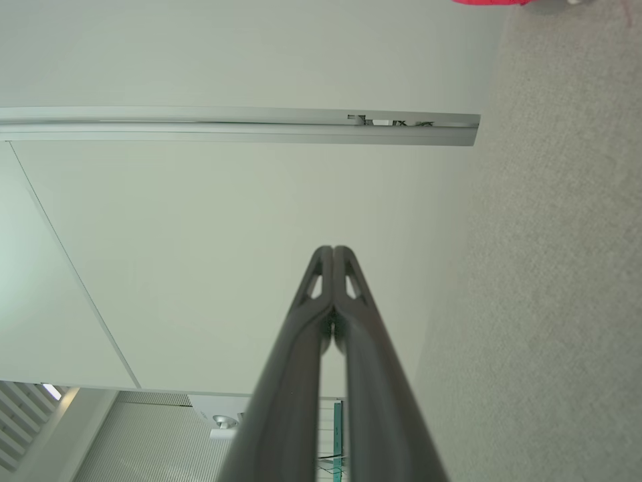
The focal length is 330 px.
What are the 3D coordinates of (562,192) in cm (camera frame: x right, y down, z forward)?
(15.4, -3.1, 20.0)

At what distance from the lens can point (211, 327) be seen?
1052mm

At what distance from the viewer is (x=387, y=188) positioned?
0.732m

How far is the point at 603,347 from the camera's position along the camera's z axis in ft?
0.538

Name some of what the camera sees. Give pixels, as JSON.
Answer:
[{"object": "garment", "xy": [489, 2]}]

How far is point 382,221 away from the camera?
2.572 feet

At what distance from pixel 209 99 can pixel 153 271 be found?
0.517 m

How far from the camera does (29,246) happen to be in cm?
89.5

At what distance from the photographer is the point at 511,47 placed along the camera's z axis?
282 mm

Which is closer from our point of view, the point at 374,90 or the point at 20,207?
the point at 374,90

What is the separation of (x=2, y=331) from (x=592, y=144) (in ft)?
5.239

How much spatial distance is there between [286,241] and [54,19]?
0.618 metres

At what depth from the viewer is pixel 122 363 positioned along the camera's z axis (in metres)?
1.187

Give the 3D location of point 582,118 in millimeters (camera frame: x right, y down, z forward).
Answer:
(155, -73, 183)

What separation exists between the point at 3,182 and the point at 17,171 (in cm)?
5.9

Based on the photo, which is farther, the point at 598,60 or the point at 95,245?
the point at 95,245

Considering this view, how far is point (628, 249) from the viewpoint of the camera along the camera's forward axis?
15.1cm
